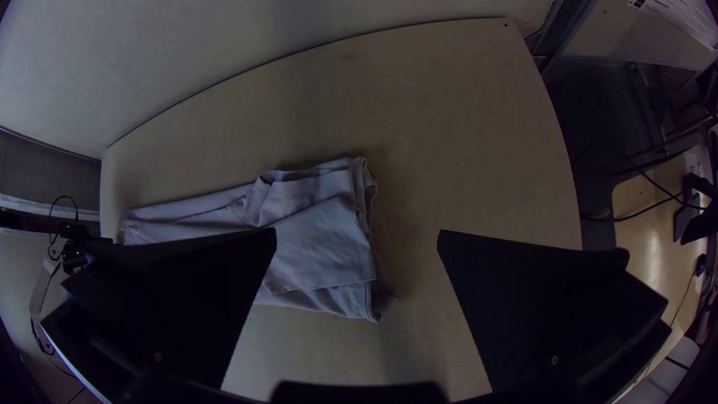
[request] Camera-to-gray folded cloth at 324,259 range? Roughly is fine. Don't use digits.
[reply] Thirteen inches.
